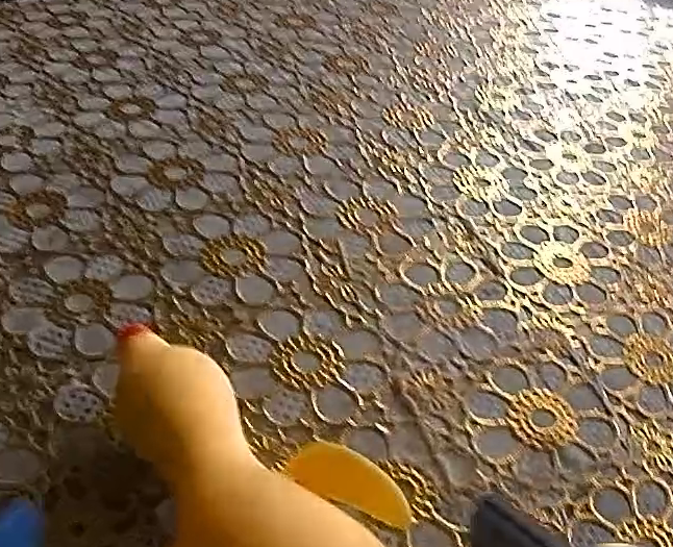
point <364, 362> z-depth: 20.9 centimeters.
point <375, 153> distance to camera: 28.0 centimeters.
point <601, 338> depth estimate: 22.7 centimeters.
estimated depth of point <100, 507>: 16.7 centimeters.
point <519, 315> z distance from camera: 22.9 centimeters.
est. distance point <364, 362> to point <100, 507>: 8.0 centimeters.
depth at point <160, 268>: 22.6 centimeters.
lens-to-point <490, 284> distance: 23.8 centimeters.
